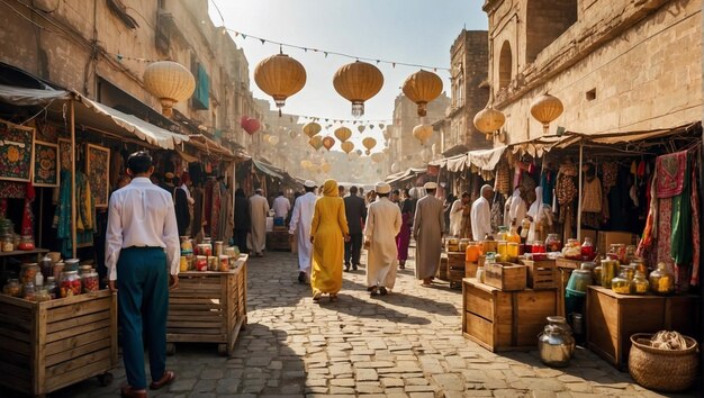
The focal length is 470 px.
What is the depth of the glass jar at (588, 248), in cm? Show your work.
Opposite edges: (587, 237), (587, 260)
Actual size ≈ 28.6 cm
Size in the image = 260 - 237 = 23 px
Distance from the camera = focal length * actual size / size in the image = 470 * 28.6 / 23 = 584.4 cm
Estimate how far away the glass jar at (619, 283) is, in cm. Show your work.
Opposite edges: (622, 273), (622, 294)
Actual size ≈ 20.8 cm
Size in the image = 294 - 273 = 21 px
Distance from the camera = focal length * actual size / size in the image = 470 * 20.8 / 21 = 465.5 cm
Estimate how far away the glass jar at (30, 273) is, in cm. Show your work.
Opposite edges: (34, 262), (34, 284)
Actual size ≈ 17.1 cm
Size in the image = 284 - 262 = 22 px
Distance from the camera = focal length * actual size / size in the image = 470 * 17.1 / 22 = 365.3 cm
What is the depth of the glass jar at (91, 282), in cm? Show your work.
Opposite edges: (92, 268), (92, 292)
Actual size ≈ 18.9 cm
Size in the image = 292 - 268 = 24 px
Distance from the camera = focal length * actual size / size in the image = 470 * 18.9 / 24 = 370.1 cm
